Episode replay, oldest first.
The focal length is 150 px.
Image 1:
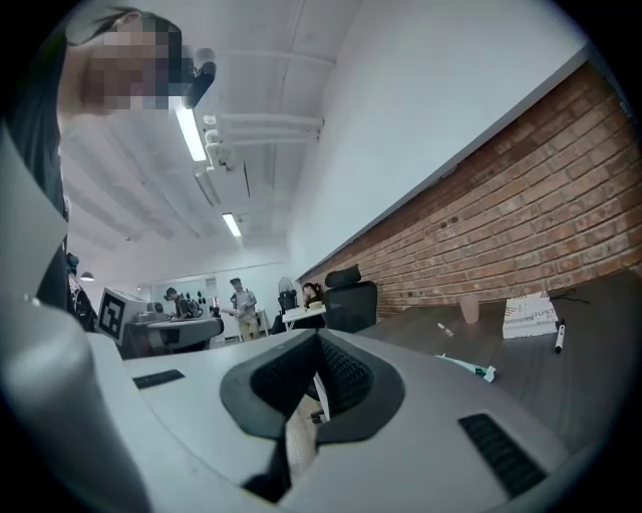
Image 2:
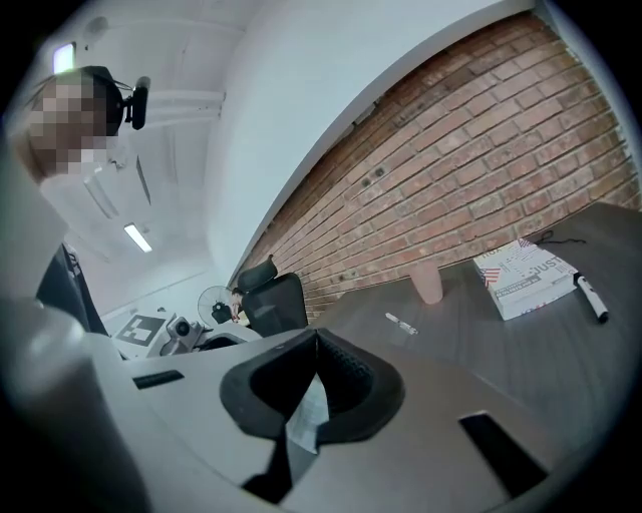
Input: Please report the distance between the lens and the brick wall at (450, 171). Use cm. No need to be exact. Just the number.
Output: 37
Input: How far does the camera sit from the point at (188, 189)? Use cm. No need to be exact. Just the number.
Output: 216
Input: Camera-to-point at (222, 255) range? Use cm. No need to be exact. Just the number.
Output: 258
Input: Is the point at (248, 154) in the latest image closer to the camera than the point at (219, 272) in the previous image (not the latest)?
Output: Yes
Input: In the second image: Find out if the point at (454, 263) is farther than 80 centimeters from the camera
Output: No
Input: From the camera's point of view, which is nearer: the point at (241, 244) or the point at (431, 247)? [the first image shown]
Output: point at (431, 247)
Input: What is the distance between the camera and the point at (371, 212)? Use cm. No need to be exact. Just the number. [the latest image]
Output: 63
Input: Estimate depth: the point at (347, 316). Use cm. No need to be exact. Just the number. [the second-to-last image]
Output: 119
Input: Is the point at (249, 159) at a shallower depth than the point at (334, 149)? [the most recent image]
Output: No
